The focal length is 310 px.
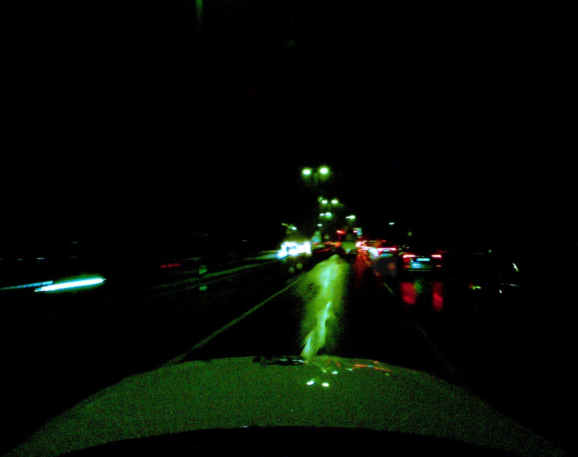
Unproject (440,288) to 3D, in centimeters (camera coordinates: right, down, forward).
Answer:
(482, 192, 1021)

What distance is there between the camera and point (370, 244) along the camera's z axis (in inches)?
1673

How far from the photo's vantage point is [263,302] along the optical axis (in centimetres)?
797

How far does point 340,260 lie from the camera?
116 ft

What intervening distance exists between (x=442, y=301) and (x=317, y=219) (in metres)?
29.7

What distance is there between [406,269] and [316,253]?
19470mm

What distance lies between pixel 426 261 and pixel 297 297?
824cm

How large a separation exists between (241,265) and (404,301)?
5.76 metres

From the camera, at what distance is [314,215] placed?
124 feet

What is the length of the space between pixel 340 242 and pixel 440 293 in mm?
26135

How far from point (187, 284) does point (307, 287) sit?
14.6ft

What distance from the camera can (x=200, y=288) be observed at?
893 cm

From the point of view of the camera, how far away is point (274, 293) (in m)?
9.39

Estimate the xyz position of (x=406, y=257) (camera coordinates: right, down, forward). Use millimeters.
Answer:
(5385, 1314, 14646)

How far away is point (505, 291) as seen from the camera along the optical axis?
14.6ft

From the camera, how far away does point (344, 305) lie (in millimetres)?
7516

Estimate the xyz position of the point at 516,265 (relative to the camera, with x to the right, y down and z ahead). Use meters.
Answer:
(3.16, 0.52, 4.50)

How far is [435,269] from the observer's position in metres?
15.4
